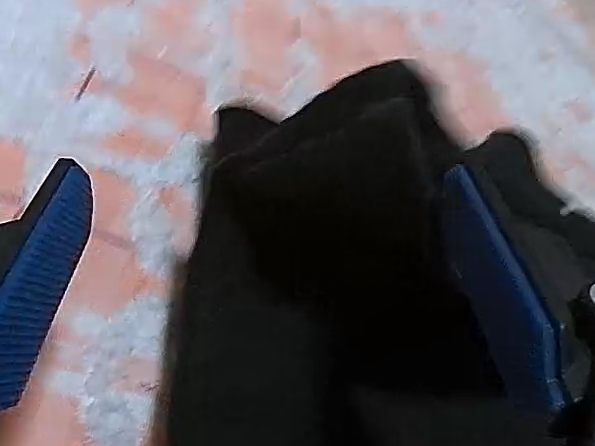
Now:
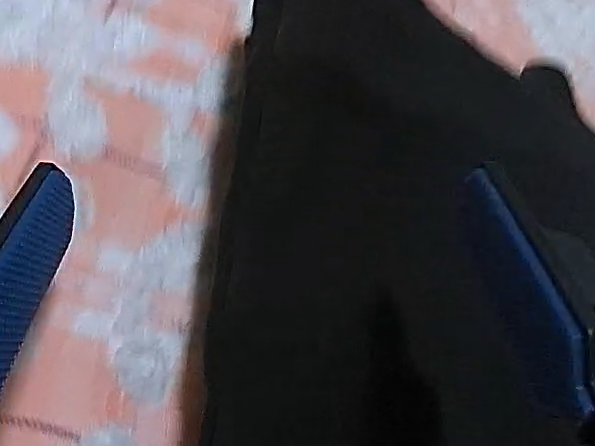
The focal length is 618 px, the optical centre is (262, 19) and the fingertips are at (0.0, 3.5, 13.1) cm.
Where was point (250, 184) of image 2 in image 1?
[215, 249]
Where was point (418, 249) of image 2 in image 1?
[374, 315]
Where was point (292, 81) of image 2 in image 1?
[257, 154]
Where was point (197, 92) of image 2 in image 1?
[165, 168]
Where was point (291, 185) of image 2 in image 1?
[251, 257]
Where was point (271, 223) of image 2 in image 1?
[232, 293]
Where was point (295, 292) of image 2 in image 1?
[254, 356]
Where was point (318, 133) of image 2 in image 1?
[278, 208]
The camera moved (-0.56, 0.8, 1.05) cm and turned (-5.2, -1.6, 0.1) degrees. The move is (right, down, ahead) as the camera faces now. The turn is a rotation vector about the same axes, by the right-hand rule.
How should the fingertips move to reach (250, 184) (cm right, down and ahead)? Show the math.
Same point in image 1: (215, 249)
Lens distortion: too large to triangulate
Depth ~ 14.6 cm
Right of the camera = (x - centre x) * depth / focal length = (250 - 262) * 14.6 / 618 = -0.3 cm
Down from the camera = (y - centre y) * depth / focal length = (184 - 19) * 14.6 / 618 = 3.9 cm
Offset = (right, down, depth) - fingertips = (-0.3, 3.9, 14.6) - (0.0, 3.5, 13.1) = (-0.3, 0.4, 1.5) cm
Is that point where the fingertips would close? maybe
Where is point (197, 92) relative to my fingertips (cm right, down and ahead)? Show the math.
Same point in image 1: (165, 168)
Lens distortion: too large to triangulate
Depth ~ 18.9 cm
Right of the camera = (x - centre x) * depth / focal length = (197 - 262) * 18.9 / 618 = -2.0 cm
Down from the camera = (y - centre y) * depth / focal length = (92 - 19) * 18.9 / 618 = 2.2 cm
Offset = (right, down, depth) - fingertips = (-2.0, 2.2, 18.9) - (0.0, 3.5, 13.1) = (-2.0, -1.3, 5.8) cm
Is that point where the fingertips would close? no
